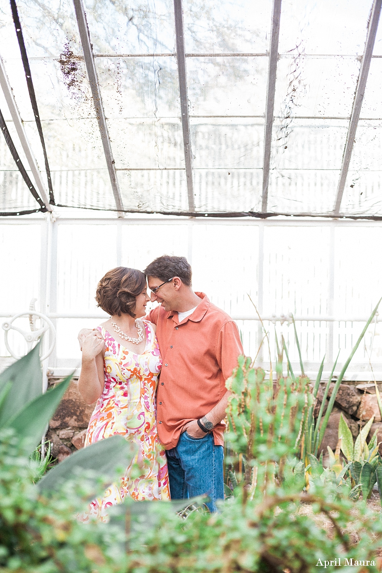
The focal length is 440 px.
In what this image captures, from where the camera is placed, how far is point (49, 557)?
1.62ft

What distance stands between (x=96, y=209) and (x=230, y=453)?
2012 mm

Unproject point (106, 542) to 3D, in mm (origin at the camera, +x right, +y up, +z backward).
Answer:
(-88, -267, -463)

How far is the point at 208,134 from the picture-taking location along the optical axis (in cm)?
299

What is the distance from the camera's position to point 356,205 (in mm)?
3326

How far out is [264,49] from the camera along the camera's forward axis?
263cm

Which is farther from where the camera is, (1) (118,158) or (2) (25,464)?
(1) (118,158)

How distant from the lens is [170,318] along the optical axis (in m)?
2.09

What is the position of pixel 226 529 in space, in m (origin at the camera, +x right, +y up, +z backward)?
(0.04, -0.26, -0.47)

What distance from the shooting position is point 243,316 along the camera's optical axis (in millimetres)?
3172

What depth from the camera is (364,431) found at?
2805 millimetres

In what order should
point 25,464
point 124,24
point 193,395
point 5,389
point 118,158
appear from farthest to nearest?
point 118,158, point 124,24, point 193,395, point 5,389, point 25,464

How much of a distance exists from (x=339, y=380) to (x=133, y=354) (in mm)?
1466

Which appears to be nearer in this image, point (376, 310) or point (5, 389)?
point (5, 389)

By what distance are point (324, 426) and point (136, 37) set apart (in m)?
2.59

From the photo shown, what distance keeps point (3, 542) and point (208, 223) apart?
3221 millimetres

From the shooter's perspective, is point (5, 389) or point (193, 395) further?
point (193, 395)

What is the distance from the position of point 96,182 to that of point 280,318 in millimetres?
1636

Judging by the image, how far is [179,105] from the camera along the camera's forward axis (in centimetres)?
284

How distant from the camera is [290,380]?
0.70 metres

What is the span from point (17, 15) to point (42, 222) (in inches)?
58.2

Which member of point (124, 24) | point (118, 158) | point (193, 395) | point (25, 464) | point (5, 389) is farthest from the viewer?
point (118, 158)

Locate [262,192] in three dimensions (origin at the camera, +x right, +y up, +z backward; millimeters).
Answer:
(534, 699, -3297)
